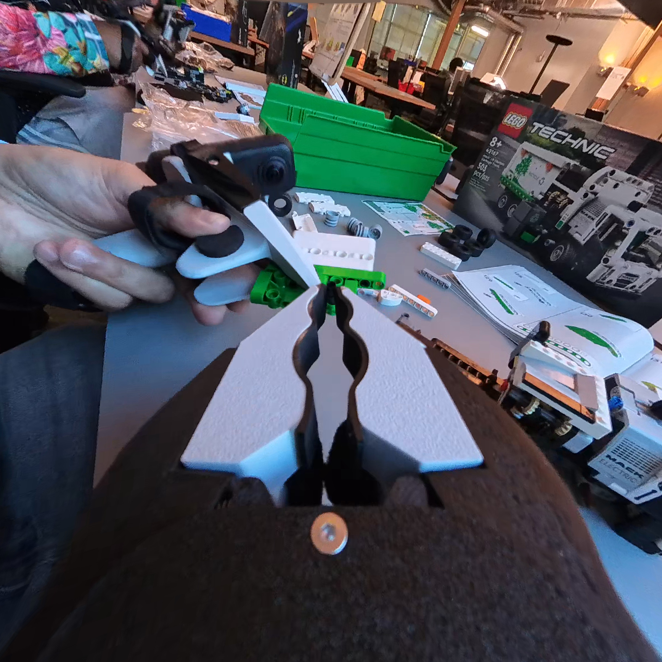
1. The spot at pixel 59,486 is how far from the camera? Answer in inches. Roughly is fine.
It's 10in away.
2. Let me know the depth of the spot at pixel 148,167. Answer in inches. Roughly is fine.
About 9in.
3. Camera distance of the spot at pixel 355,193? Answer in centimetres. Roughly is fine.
I'd estimate 53cm.
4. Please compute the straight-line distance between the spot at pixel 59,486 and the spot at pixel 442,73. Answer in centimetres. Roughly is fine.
My estimate is 565cm.
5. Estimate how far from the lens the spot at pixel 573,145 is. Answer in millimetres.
421mm, roughly.
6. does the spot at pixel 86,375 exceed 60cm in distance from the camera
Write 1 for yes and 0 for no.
0
